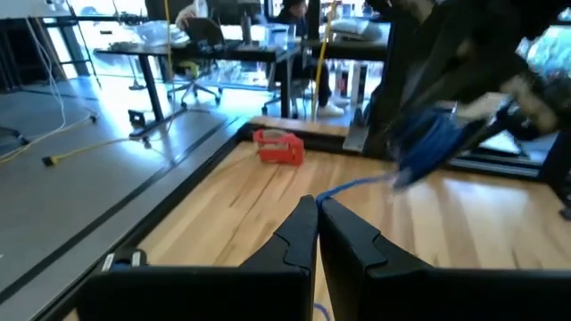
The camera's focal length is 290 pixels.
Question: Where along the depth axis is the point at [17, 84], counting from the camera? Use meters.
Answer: 3.697 m

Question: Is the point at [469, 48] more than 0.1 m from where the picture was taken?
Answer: Yes

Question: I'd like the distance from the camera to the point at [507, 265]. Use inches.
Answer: 16.9 in

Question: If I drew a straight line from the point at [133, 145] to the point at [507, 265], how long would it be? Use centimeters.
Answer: 287.3 cm

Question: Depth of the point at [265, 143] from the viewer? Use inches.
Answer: 27.4 in

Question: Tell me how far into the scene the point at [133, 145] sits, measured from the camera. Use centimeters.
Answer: 267.1 cm

